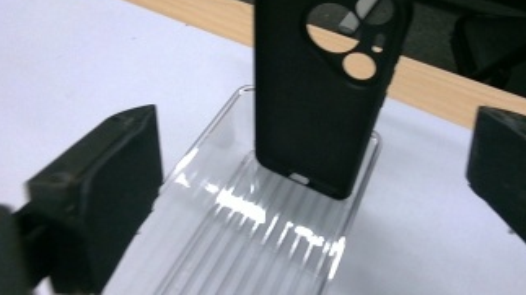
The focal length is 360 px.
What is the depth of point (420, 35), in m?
1.503
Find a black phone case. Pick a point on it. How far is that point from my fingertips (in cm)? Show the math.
Where the fingertips would meet: pixel (310, 119), depth ≈ 11.2 cm
Black phone case: pixel (318, 105), depth ≈ 21.6 cm
Ahead = object depth - fingertip depth = 21.6 - 11.2 = 10.4 cm
Right of the fingertips ≈ 1.3 cm
Down from the fingertips ≈ -0.3 cm
Straight-line distance = sqrt(ahead^2 + right^2 + down^2) = sqrt(10.4^2 + 1.3^2 + (-0.3)^2) = 10.5 cm
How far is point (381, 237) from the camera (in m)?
0.247
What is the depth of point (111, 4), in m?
0.435
